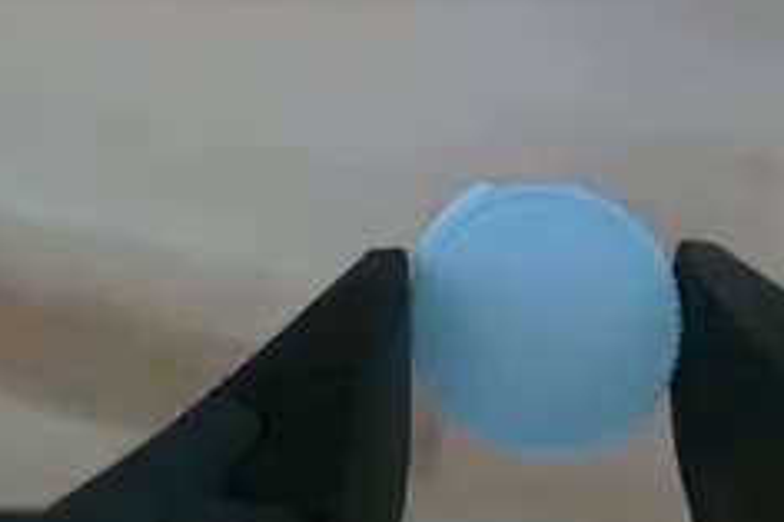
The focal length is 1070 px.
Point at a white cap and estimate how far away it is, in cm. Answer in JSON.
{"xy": [543, 317], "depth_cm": 9.8}
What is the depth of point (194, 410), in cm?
7.0
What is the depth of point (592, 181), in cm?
22.6
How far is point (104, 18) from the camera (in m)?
0.244
